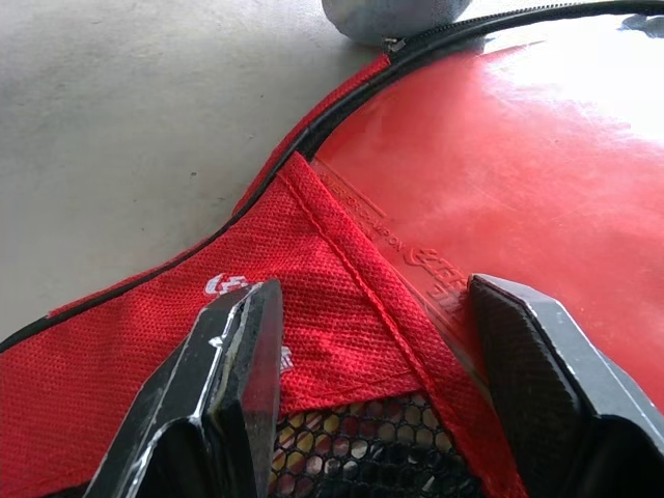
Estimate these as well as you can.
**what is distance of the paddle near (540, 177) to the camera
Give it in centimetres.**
About 11.8 cm.

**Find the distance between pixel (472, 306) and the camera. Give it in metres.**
About 0.099 m.

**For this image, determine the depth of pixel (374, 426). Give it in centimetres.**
About 9.1 cm.

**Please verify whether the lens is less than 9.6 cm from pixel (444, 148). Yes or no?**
No.

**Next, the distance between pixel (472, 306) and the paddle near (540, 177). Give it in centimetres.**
About 4.8 cm.

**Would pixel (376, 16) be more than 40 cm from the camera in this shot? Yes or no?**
No.

